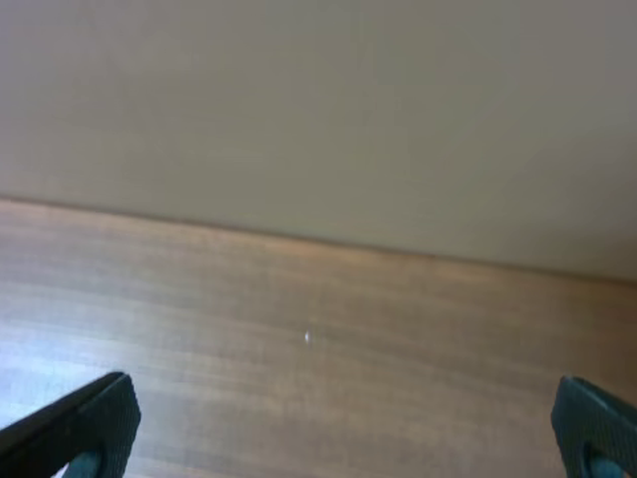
Operator: From this vantage point, how far off is the surface at (x=589, y=233)?
Robot: The depth is 0.378 meters.
Operator: What distance is the surface at (x=228, y=446) from the camera at?
Robot: 0.369 meters.
Operator: From the camera's viewpoint, is the surface at (x=106, y=456) closer in than the surface at (x=366, y=361)? (yes/no)
Robot: yes
